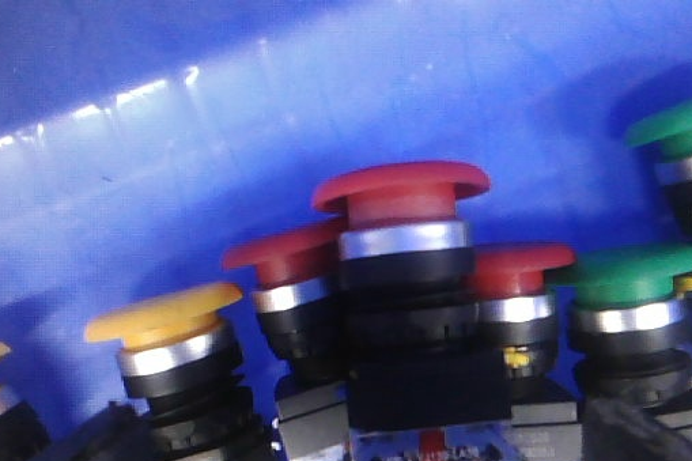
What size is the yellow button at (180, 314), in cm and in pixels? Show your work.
True size: about 3.4 cm
Edges: (90, 341), (239, 298)
Size in the image = sqrt((239 - 90)^2 + (341 - 298)^2) = 155 px
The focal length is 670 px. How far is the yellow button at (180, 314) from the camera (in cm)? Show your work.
Distance from the camera = focal length * true size / size in the image = 670 * 3.4 / 155 = 14.7 cm
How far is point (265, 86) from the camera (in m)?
0.18
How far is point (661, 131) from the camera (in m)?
0.16
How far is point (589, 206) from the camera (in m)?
0.18
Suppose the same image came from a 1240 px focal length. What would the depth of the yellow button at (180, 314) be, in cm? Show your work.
Distance from the camera = focal length * true size / size in the image = 1240 * 3.4 / 155 = 27.2 cm
